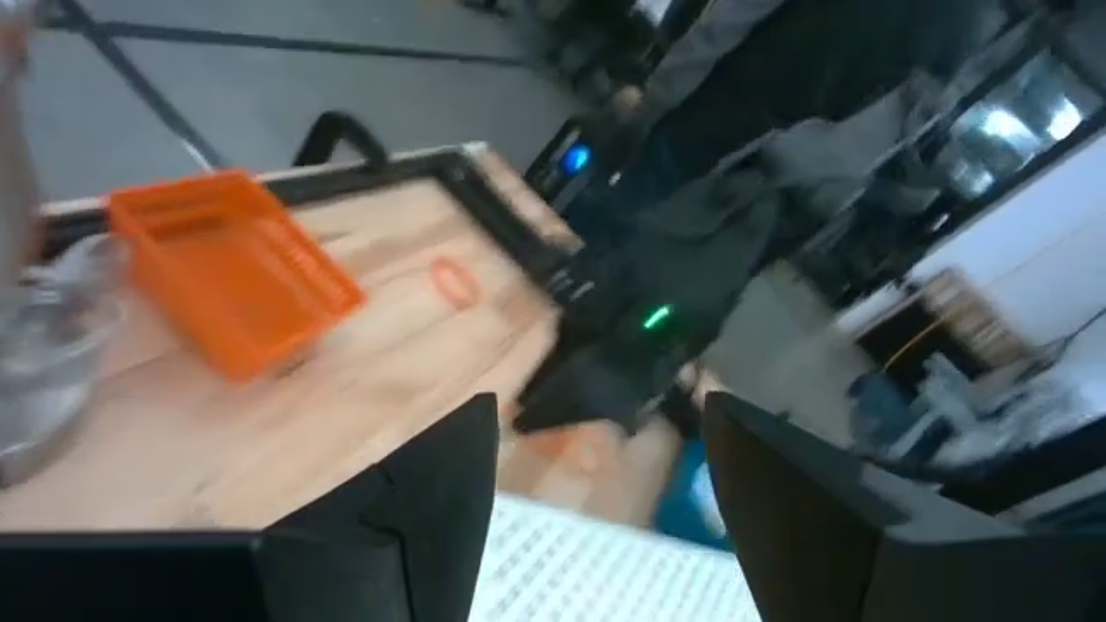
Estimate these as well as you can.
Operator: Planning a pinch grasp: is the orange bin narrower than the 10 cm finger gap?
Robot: no
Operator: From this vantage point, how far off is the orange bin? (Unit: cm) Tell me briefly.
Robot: The range from the camera to the orange bin is 45.1 cm.
